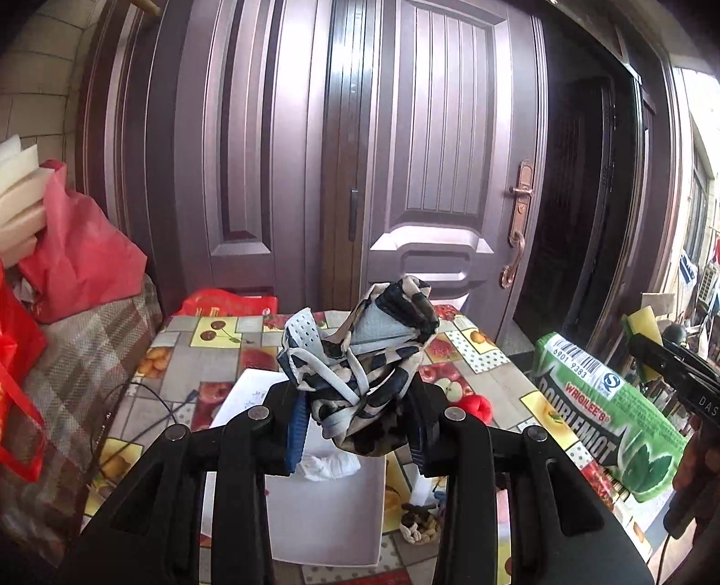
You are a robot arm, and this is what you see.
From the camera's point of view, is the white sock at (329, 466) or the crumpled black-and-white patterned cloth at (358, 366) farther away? The white sock.
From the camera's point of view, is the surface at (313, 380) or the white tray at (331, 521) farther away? The white tray at (331, 521).
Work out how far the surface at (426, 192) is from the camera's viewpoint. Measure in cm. 90.1 cm.
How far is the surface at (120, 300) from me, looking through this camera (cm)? 46.6 cm.
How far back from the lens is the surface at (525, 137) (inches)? 33.5 in.
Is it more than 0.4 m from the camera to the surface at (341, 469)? No.
